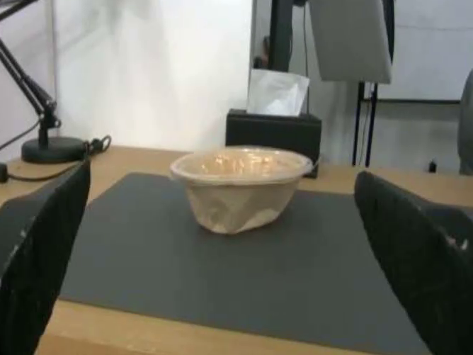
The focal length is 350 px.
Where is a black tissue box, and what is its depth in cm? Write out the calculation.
Location: (288, 133)
Edges: (226, 121), (320, 140)
Size in the image = √((320 − 226)² + (140 − 121)²) = 96 px
Real size ≈ 19.6 cm
Distance = focal length × real size / size in the image = 350 × 19.6 / 96 = 71.5 cm
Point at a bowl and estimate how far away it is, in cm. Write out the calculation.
Location: (238, 186)
Edges: (187, 197), (300, 178)
Size in the image = √((300 − 187)² + (197 − 178)²) = 115 px
Real size ≈ 14.7 cm
Distance = focal length × real size / size in the image = 350 × 14.7 / 115 = 44.7 cm
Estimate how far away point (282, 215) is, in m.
0.538
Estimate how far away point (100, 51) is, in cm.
92.1
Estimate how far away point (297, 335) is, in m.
0.303
